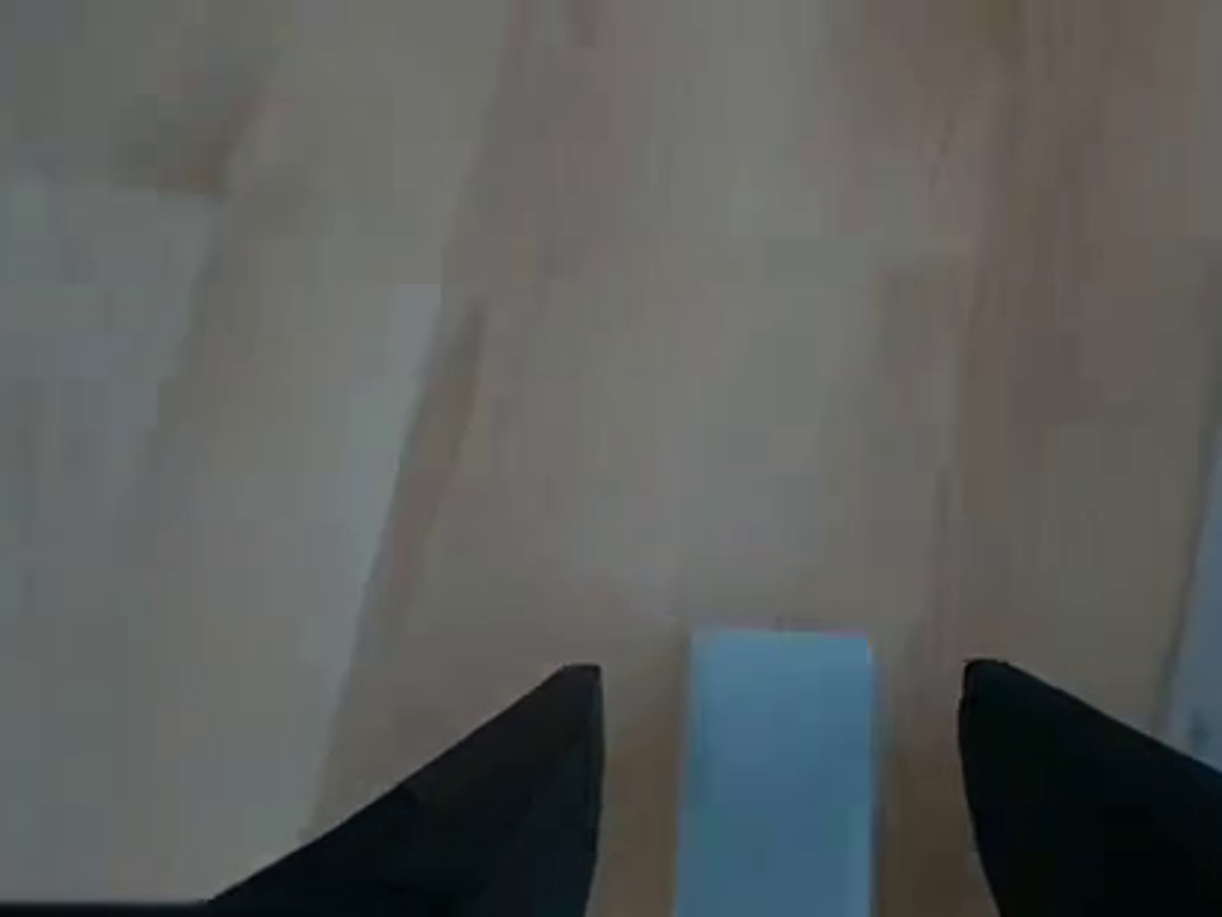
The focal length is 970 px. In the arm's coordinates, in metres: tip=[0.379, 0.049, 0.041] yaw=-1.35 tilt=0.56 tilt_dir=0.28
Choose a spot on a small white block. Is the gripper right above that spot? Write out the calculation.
Small white block: at (773, 800)
Where the gripper would land: (782, 702)
Error right in the image ~ -0.001 m
Error up in the image ~ -0.011 m
Image right, in the arm's axes = (cos(yaw), sin(yaw)) = (cos(-1.35), sin(-1.35)) = (0.219, -0.976)
Image up, in the arm's axes = (-sin(yaw), cos(yaw)) = (0.976, 0.219)
Move = error right * image right + error up * image up = -0.001 * (0.219, -0.976) + (-0.011) * (0.976, 0.219) = (-0.011, -0.001) m
Target = tip + move = (0.379, 0.049) + (-0.011, -0.001) = (0.368, 0.048) m
Distance to move = sqrt((-0.011)**2 + (-0.001)**2) = 0.011 m
Lined up (within 0.02 m)? 0.011 < 0.02, so yes
